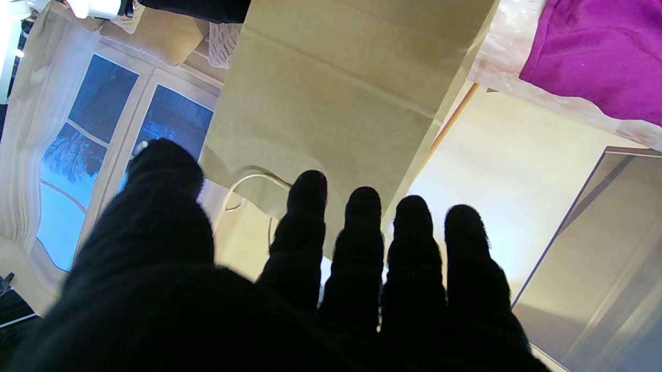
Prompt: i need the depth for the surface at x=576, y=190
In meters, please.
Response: Estimated at 0.553m.

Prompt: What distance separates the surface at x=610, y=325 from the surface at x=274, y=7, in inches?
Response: 30.6in

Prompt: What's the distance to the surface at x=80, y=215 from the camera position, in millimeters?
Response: 787mm from the camera.

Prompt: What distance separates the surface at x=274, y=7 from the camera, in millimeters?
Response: 277mm from the camera.

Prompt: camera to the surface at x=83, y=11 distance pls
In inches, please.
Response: The camera is 11.1in from the surface at x=83, y=11.

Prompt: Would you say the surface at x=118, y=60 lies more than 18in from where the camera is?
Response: yes

